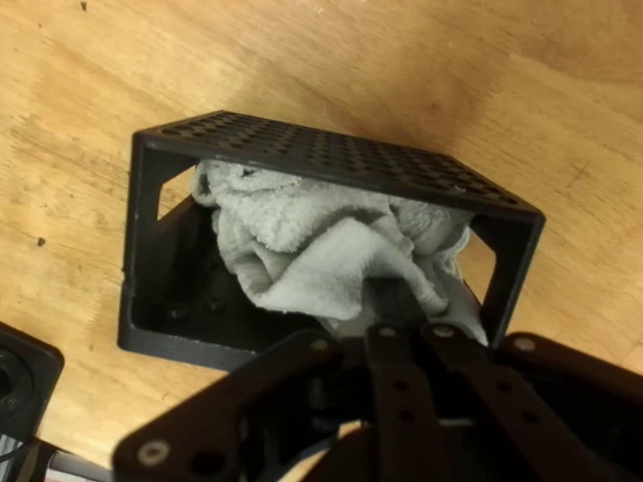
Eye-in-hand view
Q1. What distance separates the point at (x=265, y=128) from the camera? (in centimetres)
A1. About 23.8 cm

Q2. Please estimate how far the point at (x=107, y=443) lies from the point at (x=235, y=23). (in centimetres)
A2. About 30.3 cm

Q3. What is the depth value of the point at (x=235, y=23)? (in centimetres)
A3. About 26.5 cm

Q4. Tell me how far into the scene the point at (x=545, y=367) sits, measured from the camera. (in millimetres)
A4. About 114 mm

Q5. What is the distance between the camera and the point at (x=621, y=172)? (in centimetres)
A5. About 28.8 cm

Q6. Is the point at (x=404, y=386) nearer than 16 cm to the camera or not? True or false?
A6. True

